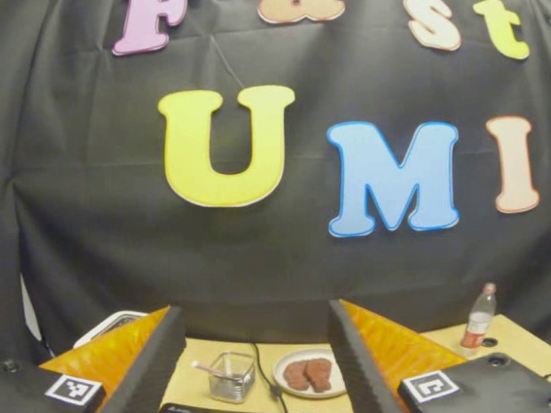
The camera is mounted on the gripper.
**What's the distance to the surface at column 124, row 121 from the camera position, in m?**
0.798

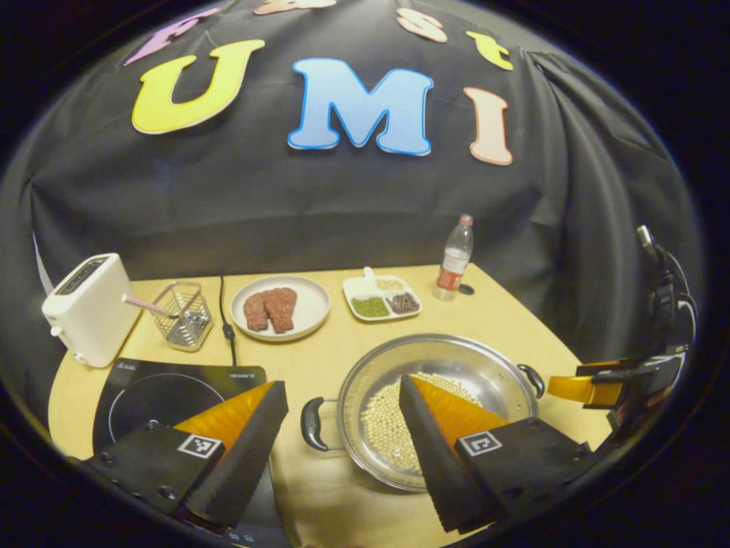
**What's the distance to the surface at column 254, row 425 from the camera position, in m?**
0.084

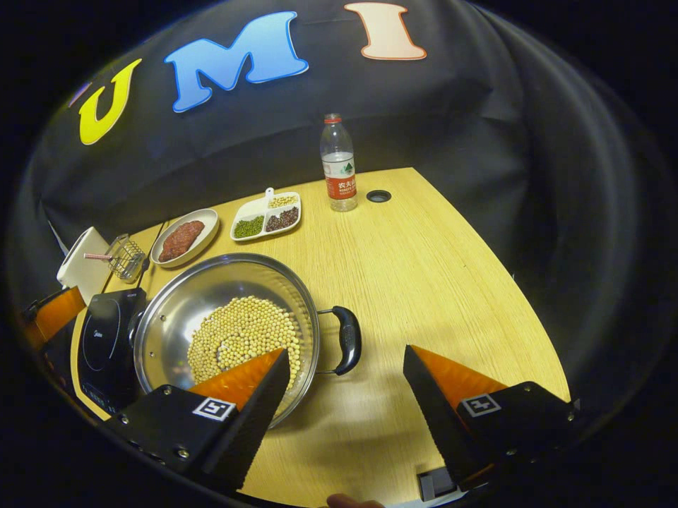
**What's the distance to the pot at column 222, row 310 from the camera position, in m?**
0.288

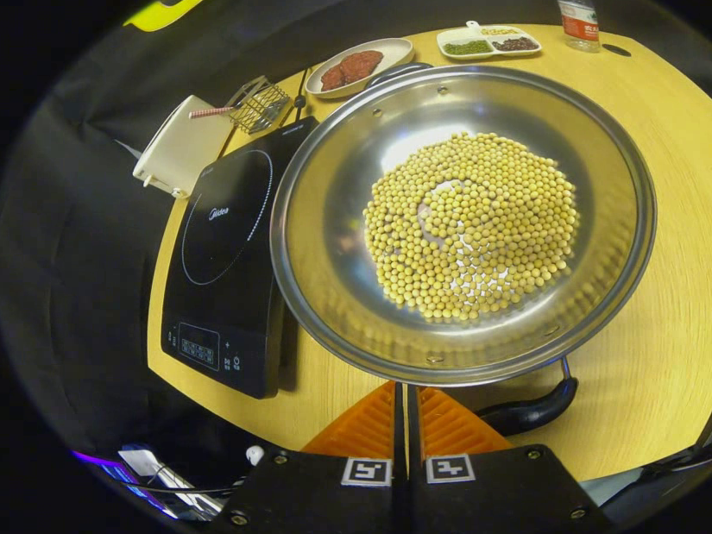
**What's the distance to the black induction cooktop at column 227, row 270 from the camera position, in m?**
0.275

